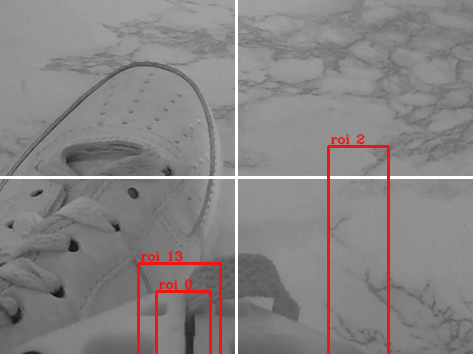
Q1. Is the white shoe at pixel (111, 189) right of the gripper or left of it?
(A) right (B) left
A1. B

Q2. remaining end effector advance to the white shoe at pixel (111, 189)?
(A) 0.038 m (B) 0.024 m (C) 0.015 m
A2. A

